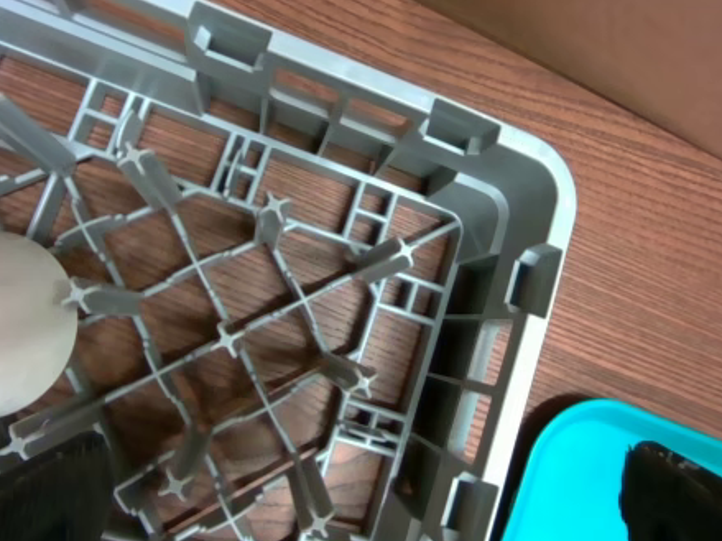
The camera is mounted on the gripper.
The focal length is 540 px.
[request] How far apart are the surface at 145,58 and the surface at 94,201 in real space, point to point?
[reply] 81 mm.
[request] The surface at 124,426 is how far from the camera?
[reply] 264 mm.
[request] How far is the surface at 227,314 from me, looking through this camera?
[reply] 277 mm.
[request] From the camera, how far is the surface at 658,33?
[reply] 276 mm.
